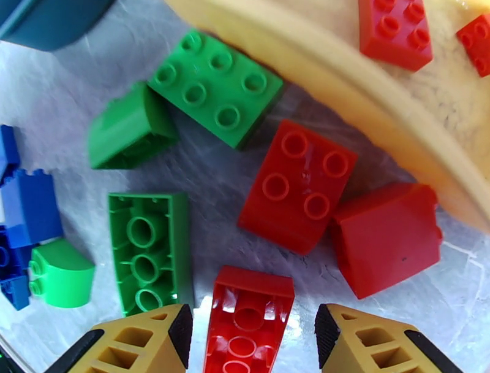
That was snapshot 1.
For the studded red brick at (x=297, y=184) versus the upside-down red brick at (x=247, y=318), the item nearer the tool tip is the upside-down red brick.
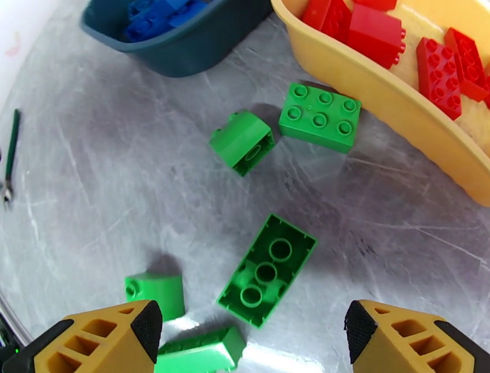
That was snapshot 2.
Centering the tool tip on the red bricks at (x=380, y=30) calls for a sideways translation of 86 millimetres right.
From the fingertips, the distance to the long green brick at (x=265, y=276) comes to 55 millimetres.
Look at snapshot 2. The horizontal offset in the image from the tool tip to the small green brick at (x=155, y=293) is 64 millimetres left.
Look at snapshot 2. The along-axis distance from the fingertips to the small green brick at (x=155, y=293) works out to 45 millimetres.
